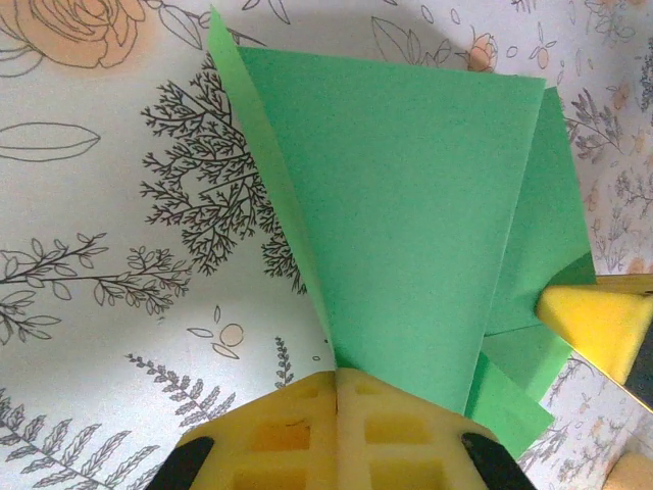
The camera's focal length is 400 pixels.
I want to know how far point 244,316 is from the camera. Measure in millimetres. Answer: 120 millimetres
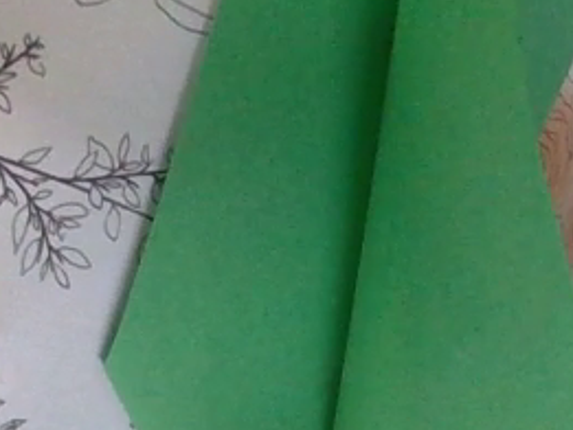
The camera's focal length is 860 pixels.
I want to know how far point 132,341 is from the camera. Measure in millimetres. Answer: 134 millimetres
